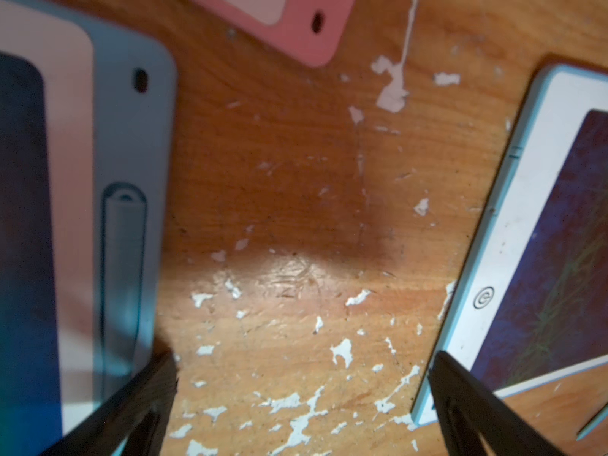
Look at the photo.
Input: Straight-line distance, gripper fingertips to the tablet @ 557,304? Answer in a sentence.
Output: The tablet @ 557,304 is located 17.3 centimetres from the end effector's fingertips.
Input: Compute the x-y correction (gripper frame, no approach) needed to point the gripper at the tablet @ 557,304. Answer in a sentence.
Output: The sideways and vertical offset from the gripper's axis to the tablet @ 557,304 is 16.1 centimetres right and 2.7 centimetres down.
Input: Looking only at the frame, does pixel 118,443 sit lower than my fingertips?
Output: Yes.
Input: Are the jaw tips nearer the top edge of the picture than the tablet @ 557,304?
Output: No.
